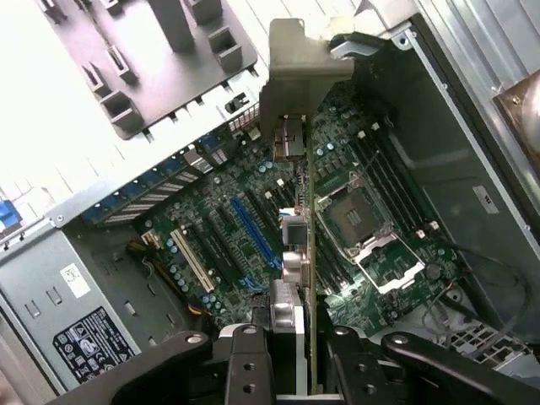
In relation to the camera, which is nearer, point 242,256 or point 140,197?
point 140,197

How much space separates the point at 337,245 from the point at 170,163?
0.756 ft

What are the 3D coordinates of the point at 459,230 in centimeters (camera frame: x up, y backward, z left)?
(-2.9, -39.2, -22.6)

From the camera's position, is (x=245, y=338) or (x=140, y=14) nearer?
(x=245, y=338)

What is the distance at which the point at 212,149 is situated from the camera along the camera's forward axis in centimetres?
30.5

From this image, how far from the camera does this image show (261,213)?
40.9 centimetres

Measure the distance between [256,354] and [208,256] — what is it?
12.84 inches

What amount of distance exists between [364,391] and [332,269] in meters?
0.345

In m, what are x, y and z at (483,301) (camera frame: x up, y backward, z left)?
(-0.125, -0.432, -0.282)

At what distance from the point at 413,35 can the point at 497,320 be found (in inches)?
14.58

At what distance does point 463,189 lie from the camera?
1.113 ft

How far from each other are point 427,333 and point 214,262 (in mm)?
291

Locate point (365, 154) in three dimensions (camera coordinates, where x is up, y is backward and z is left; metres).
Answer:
(0.065, -0.418, -0.122)

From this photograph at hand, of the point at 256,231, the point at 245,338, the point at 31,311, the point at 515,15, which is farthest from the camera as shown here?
the point at 515,15

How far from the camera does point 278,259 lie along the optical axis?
413 millimetres

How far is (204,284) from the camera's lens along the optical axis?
1.309 feet

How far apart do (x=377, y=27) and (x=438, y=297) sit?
31.8 centimetres

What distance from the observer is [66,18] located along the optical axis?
41.8cm

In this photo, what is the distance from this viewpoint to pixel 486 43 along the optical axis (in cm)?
45.0

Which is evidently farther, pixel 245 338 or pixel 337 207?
pixel 337 207

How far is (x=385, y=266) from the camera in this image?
1.386 feet

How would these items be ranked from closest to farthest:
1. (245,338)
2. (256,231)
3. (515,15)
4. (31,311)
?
(245,338)
(31,311)
(256,231)
(515,15)

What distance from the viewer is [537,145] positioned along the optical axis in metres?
0.444
